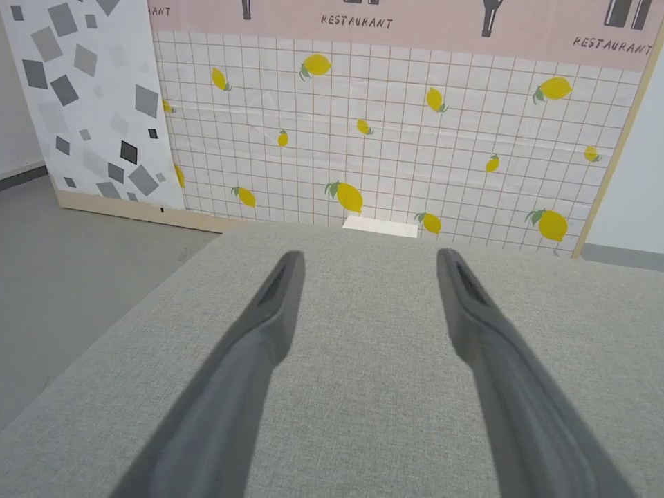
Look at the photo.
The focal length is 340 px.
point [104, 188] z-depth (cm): 126.0
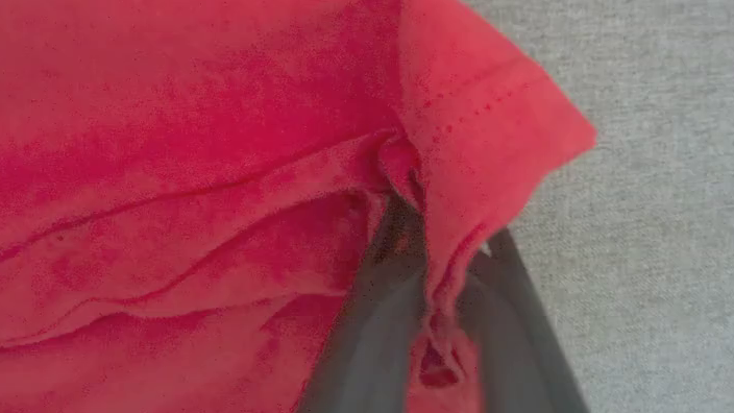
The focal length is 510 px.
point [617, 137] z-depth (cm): 12.8
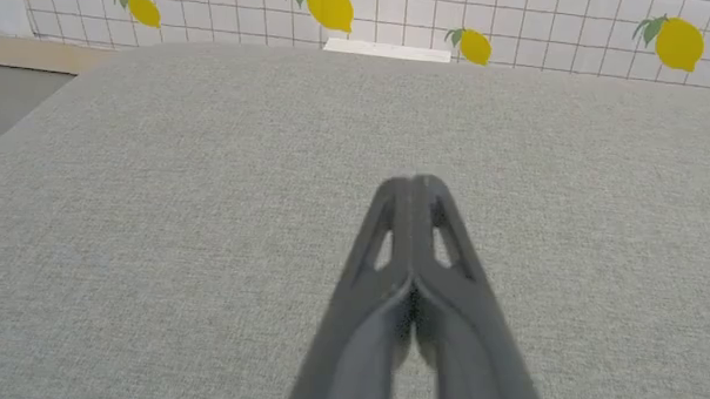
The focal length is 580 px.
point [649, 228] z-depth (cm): 30.5
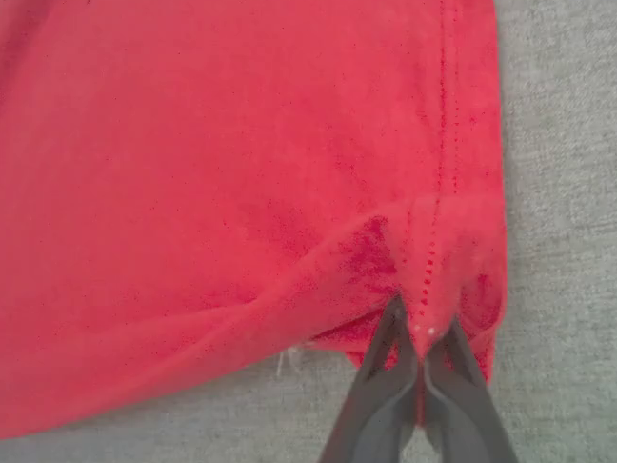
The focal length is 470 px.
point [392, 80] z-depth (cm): 15.0
